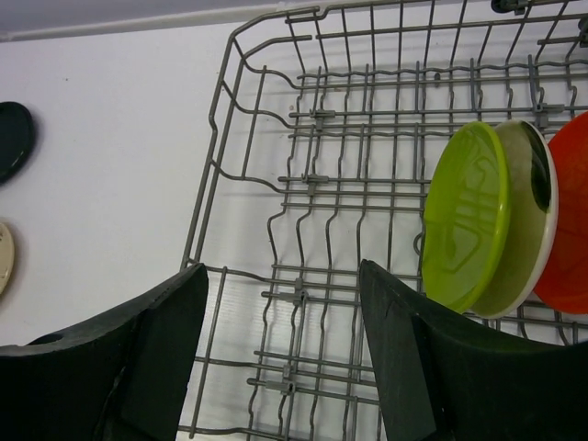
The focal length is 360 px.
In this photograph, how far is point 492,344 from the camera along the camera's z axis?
0.066m

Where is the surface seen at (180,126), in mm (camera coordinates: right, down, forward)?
(-154, -129, 483)

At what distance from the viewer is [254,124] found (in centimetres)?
45.4

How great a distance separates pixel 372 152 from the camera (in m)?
0.400

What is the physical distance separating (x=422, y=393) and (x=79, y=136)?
1.913ft

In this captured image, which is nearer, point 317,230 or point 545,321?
point 545,321

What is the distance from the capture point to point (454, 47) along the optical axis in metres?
0.394

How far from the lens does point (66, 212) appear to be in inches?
18.85

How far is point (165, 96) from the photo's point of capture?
0.508 metres

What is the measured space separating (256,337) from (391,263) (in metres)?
0.154

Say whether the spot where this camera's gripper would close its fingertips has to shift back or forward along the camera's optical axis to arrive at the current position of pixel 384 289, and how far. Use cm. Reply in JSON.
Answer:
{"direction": "back", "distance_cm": 4.0}

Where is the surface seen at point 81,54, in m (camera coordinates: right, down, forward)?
(-0.350, -0.275, 0.585)

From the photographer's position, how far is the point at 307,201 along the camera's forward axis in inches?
15.75

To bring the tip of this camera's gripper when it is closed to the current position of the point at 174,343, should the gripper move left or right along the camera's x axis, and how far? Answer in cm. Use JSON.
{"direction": "left", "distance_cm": 3.1}

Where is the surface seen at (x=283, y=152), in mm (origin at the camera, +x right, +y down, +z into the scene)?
(-15, -84, 431)

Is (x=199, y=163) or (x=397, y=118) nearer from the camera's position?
(x=397, y=118)

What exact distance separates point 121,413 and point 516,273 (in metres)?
0.226

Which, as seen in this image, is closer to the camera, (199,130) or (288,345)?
(288,345)

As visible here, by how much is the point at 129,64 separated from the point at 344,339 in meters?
0.507

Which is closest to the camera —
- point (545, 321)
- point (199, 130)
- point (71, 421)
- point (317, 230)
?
point (71, 421)

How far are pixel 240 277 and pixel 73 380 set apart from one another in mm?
333

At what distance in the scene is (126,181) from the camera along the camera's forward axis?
473 millimetres

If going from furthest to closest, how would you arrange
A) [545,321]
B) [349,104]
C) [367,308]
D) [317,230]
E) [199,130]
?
[199,130], [349,104], [317,230], [545,321], [367,308]

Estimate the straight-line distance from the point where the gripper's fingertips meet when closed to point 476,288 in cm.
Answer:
14.6

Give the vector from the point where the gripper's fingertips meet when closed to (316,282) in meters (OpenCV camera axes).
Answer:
(0.026, 0.041, 0.217)

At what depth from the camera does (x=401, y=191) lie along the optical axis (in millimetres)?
378

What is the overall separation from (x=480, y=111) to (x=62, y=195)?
0.533 meters
